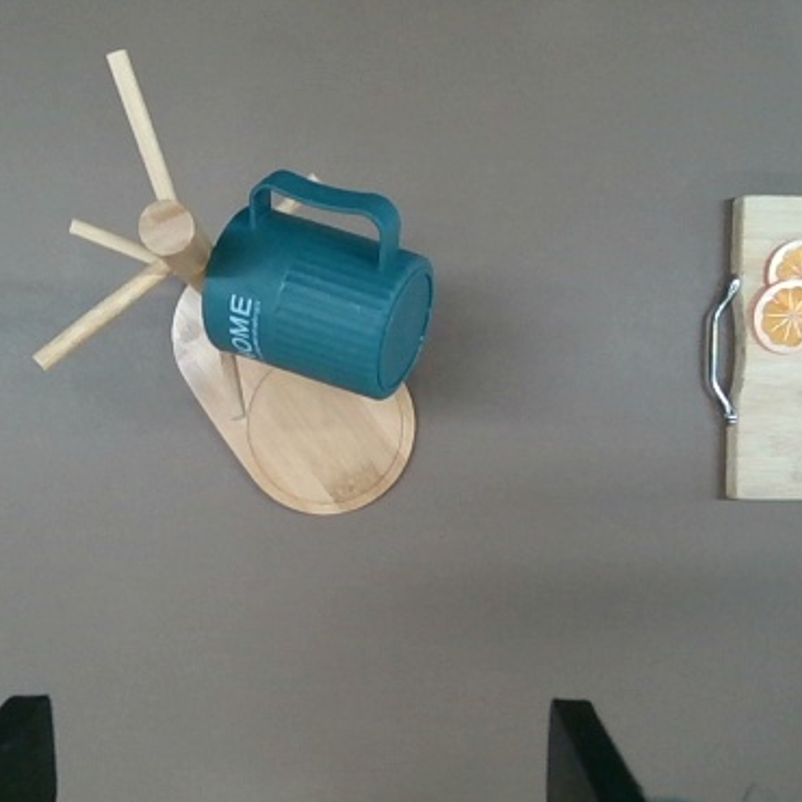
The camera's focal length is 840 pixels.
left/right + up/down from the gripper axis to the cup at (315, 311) left by 0.8 cm; up by 9.9 cm
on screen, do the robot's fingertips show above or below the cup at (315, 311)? below
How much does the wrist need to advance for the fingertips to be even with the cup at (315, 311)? ~24.9 cm
